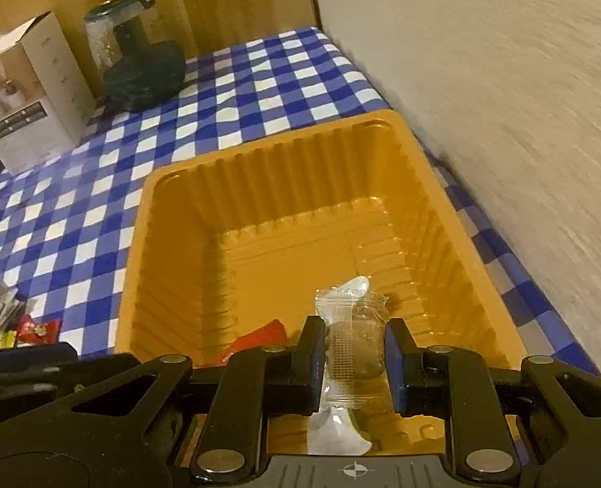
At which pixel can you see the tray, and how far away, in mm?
(264, 158), 368 mm

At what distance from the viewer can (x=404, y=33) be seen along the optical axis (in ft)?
1.254

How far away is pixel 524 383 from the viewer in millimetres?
81

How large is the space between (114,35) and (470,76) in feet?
1.547

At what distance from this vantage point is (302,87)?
1.835ft

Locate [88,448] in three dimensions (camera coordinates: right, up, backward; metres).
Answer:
(-0.033, -0.031, -0.059)

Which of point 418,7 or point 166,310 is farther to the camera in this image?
point 418,7

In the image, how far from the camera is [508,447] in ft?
0.191

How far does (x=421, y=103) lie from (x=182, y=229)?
246mm

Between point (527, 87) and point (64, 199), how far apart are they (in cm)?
51.5

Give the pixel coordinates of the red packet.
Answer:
[257, 338]

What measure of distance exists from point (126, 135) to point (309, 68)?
26.9 cm

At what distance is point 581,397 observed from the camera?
0.072m

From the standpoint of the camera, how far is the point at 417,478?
0.180ft

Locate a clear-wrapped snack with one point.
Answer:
[352,335]

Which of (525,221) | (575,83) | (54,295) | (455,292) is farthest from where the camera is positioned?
(54,295)

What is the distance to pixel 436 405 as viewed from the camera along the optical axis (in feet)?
0.299

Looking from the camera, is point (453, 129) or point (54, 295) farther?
point (54, 295)

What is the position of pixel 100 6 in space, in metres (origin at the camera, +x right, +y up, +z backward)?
(-0.289, 0.322, -0.532)

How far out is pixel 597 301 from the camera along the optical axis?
22.3cm
